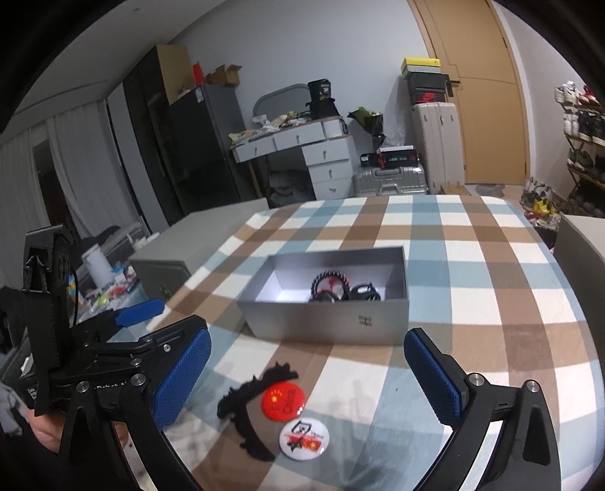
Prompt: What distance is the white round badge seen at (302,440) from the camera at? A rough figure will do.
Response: 0.15 m

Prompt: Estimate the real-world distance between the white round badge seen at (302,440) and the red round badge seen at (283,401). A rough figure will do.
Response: 0.05 m

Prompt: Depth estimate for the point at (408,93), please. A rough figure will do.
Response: 1.46 m

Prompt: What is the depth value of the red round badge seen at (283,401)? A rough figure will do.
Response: 0.19 m

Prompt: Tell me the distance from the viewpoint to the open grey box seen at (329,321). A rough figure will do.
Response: 0.22 m

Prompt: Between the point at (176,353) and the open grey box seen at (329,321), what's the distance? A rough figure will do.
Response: 0.16 m

